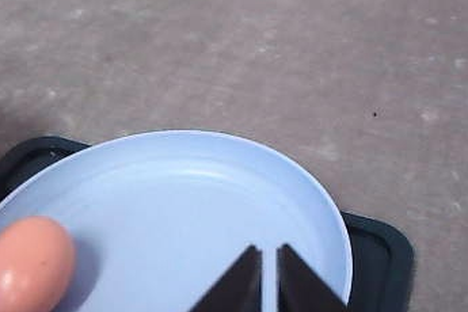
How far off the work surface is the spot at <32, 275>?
4.3 cm
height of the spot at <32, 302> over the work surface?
3.5 cm
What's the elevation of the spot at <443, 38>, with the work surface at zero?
0.0 cm
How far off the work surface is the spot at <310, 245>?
1.8 cm
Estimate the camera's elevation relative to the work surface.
28.3 cm
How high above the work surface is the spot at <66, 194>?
1.8 cm
